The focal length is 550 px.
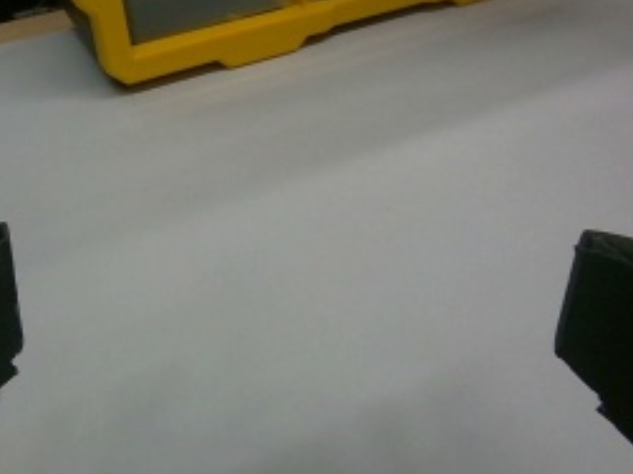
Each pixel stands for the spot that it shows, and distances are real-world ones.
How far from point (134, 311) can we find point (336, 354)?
0.261 feet

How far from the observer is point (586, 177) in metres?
0.282

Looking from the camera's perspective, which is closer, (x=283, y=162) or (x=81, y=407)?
(x=81, y=407)

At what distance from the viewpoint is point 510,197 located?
269 mm

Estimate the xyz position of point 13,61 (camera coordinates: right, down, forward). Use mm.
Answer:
(-208, -121, 350)

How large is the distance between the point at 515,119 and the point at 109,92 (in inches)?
9.35

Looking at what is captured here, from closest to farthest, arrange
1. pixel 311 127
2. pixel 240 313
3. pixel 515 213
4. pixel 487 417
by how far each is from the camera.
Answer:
pixel 487 417
pixel 240 313
pixel 515 213
pixel 311 127

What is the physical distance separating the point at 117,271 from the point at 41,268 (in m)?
0.034

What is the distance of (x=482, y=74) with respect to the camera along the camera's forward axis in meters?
0.353

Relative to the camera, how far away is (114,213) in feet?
0.814

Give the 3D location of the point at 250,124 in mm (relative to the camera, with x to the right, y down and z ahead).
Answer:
(-37, -63, 304)

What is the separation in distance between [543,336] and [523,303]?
0.051 ft

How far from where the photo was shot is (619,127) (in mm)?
314

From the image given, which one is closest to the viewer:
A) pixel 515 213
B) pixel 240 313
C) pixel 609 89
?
pixel 240 313

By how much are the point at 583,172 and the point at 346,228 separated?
0.123m

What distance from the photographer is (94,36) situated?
0.295 m

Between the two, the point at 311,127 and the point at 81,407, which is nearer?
the point at 81,407

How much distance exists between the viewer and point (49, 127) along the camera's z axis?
296mm

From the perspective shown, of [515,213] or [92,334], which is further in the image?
[515,213]

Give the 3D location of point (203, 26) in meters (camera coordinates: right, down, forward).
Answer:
(-0.071, -0.132, 0.333)

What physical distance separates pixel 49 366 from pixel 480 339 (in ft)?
0.518

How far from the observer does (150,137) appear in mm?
292

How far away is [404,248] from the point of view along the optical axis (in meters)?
0.242
